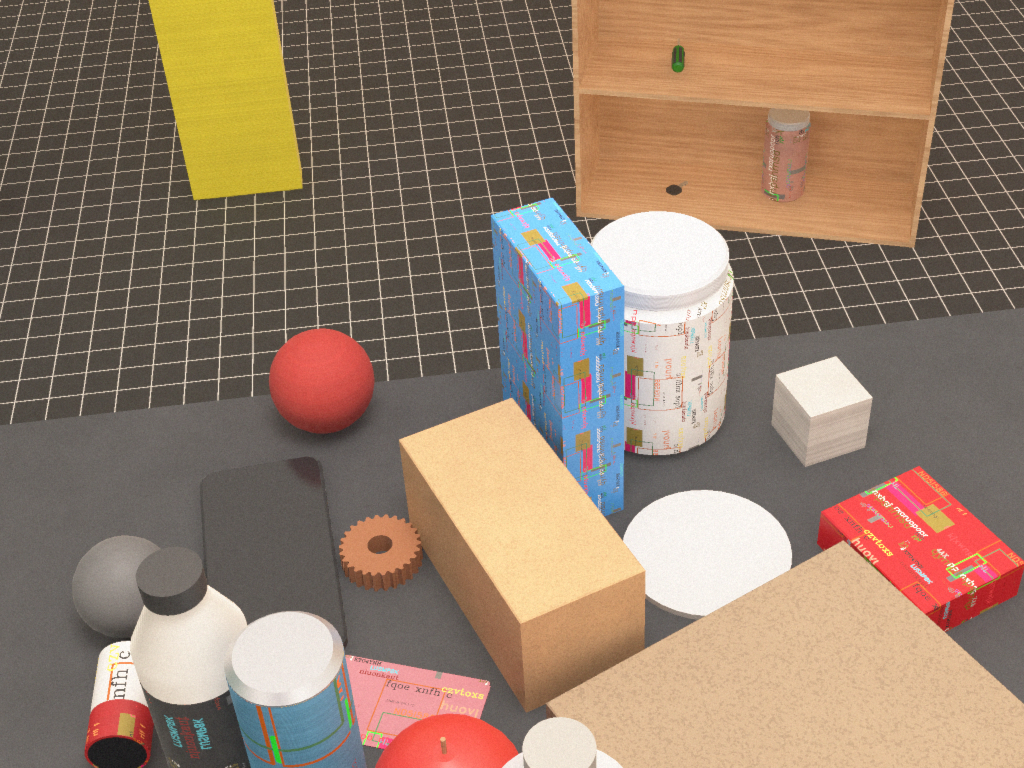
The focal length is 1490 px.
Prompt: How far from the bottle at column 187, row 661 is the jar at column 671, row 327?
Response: Roughly 33.7 cm.

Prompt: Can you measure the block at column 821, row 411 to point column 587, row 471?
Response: Roughly 14.9 cm.

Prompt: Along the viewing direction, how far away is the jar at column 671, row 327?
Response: Roughly 85.7 cm.

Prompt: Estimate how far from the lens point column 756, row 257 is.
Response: Roughly 239.4 cm.

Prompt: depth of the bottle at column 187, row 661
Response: Roughly 68.1 cm.

